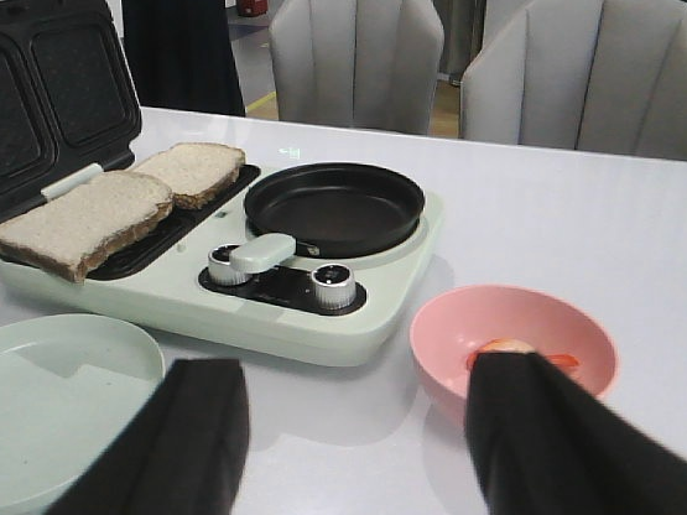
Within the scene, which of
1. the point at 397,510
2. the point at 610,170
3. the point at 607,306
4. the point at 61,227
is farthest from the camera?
the point at 610,170

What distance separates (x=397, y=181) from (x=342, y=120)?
1319 mm

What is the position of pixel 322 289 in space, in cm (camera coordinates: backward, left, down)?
(-43.1, 1.5, 2.2)

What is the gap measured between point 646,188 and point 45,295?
676mm

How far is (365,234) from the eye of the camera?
537 millimetres

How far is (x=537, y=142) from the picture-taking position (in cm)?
130.6

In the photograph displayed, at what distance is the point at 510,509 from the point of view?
0.087 meters

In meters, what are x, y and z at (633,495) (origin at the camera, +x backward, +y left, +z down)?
(-0.073, -0.034, 0.028)

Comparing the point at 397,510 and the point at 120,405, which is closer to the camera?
the point at 397,510

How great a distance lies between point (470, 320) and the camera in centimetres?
46.0

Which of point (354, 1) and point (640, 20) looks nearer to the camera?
point (640, 20)

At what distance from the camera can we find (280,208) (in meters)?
0.579

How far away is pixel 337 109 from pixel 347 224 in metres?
1.356

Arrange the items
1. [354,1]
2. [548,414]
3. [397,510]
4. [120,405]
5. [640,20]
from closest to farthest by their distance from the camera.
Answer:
[548,414] → [397,510] → [120,405] → [640,20] → [354,1]

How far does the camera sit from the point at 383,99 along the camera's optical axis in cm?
181.3

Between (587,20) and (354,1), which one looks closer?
(587,20)

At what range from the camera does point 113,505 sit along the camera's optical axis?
0.073m

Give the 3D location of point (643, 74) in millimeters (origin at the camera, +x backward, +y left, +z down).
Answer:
(-1181, -582, -355)

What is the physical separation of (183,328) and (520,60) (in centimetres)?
103.6

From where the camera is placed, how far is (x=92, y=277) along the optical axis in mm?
471

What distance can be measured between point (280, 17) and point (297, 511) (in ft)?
5.108

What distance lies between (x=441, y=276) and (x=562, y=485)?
507 millimetres

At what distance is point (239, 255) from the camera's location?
16.53 inches
